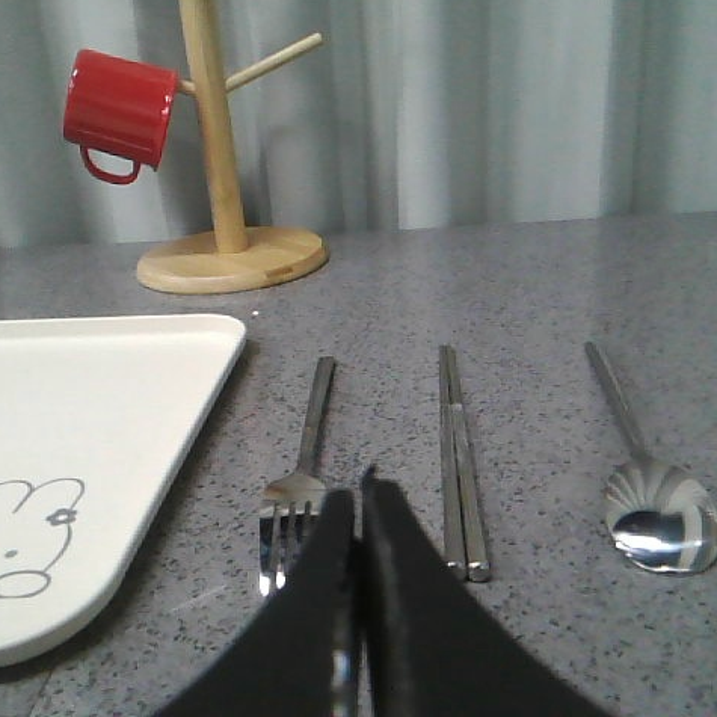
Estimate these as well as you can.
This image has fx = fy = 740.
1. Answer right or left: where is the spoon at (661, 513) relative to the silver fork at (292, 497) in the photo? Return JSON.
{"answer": "right"}
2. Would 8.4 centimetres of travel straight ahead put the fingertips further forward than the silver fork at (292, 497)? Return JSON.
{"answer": false}
